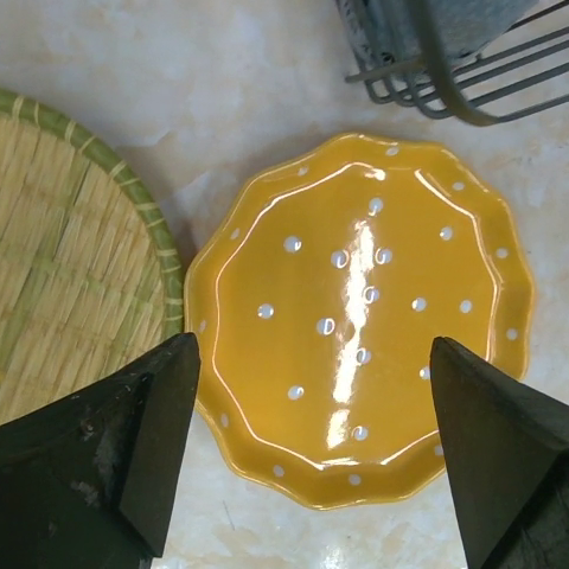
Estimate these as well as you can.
Euclidean distance to the dotted yellow plate at (359,261) from fingertips: 126 mm
